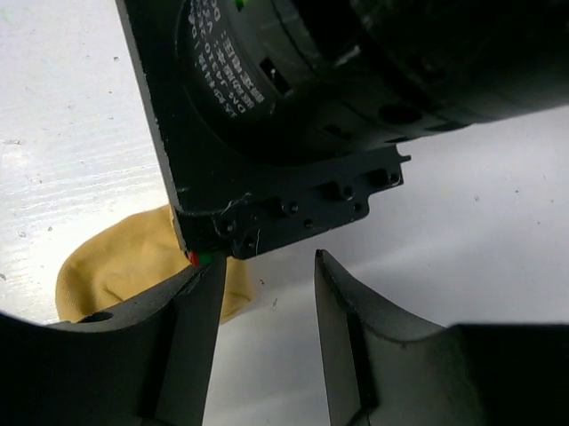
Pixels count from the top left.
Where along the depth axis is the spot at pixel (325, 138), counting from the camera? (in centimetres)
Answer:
Approx. 7.1 cm
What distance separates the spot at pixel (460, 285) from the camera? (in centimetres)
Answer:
Approx. 21.6 cm
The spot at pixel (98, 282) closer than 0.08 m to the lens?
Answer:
No
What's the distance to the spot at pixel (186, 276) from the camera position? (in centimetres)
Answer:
Approx. 10.8 cm
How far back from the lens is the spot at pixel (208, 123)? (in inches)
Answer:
Approx. 3.4 in
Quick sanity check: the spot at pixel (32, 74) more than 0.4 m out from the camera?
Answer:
No
